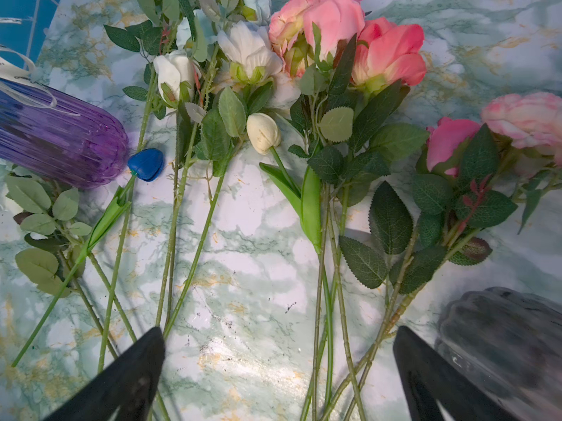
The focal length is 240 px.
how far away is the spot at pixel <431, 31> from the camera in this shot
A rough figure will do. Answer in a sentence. The distance between the lens and the spot at pixel <431, 31> is 0.27 m.
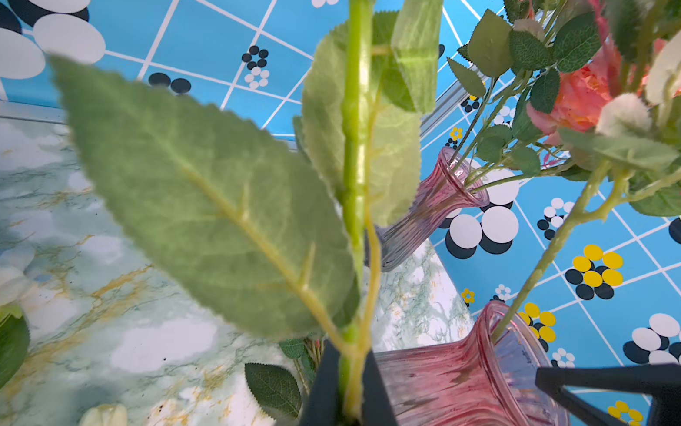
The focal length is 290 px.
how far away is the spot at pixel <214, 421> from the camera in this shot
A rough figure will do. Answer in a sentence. The distance between the lens and the spot at pixel <214, 421> is 0.29 m.
